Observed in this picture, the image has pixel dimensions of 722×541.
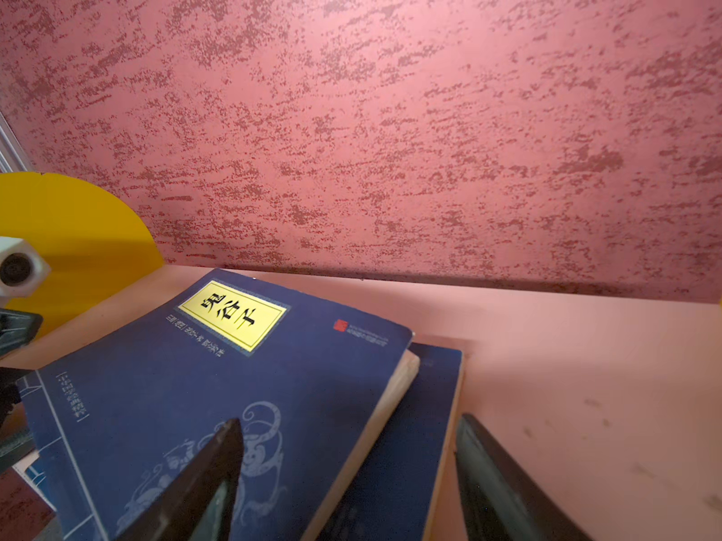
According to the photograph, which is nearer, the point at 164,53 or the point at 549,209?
the point at 549,209

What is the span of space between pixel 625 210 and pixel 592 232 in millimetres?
26

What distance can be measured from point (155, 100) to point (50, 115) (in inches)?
9.43

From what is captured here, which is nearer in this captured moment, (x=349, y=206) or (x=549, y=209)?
(x=549, y=209)

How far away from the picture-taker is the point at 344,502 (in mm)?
112

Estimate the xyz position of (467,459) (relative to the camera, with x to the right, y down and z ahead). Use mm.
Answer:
(28, 47, 84)

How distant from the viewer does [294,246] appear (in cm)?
38.7

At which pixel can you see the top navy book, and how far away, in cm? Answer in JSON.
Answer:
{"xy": [206, 384], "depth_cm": 15.5}

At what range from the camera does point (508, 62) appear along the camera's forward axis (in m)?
0.236

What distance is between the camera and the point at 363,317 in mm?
181

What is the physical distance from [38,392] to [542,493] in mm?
241

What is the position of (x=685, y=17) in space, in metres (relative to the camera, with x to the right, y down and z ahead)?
(0.205, -0.150, 0.201)

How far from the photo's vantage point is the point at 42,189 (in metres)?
0.268

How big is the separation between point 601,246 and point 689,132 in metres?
0.092

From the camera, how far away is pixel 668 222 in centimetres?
25.7

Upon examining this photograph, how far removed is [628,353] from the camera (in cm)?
15.4

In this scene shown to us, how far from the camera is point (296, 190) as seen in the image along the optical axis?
0.346m

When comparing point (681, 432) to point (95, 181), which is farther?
point (95, 181)
